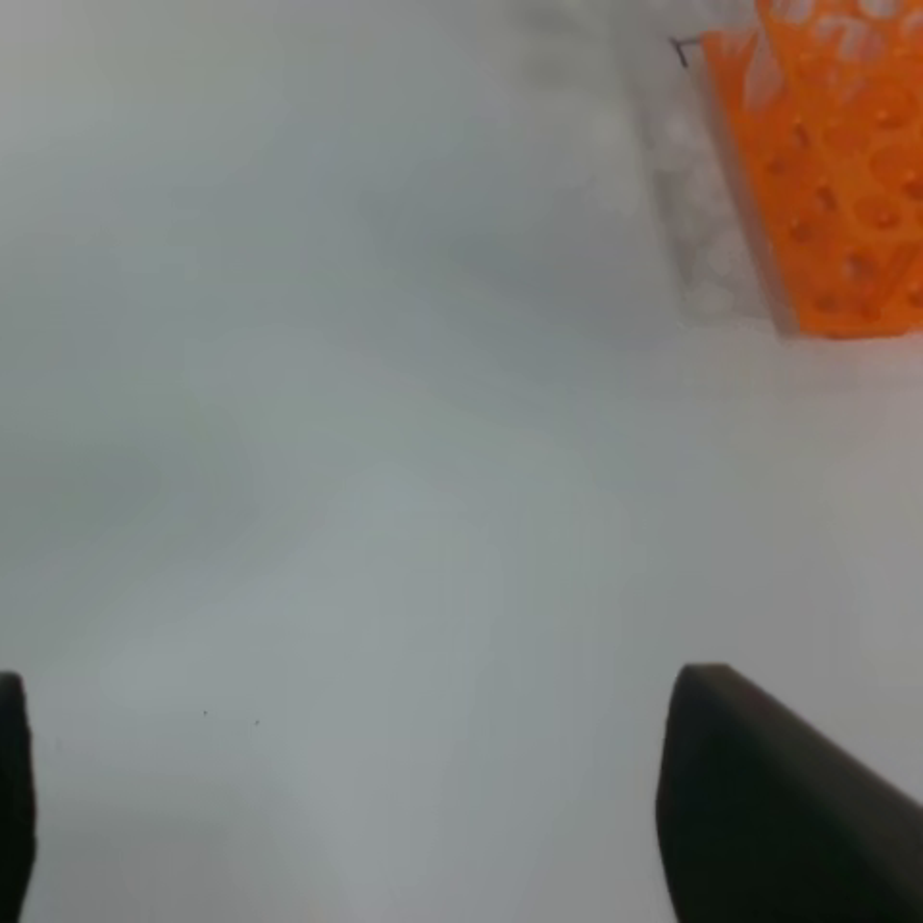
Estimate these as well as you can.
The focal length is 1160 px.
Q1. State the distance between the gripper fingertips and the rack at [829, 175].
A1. approx. 334 mm

